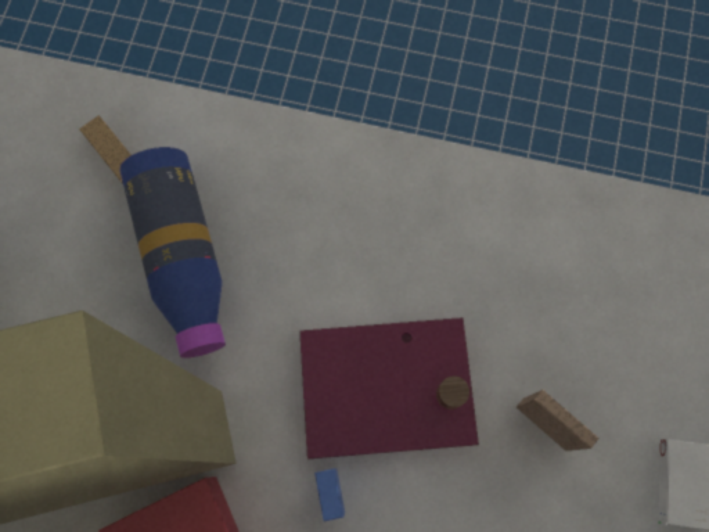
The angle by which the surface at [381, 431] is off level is 0°.
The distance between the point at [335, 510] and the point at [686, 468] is 22.5 cm.
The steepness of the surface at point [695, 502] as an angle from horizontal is 0°.
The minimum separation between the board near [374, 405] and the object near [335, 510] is 0.7 cm.
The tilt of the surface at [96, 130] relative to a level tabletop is 0°.
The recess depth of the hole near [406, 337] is 0.4 cm.
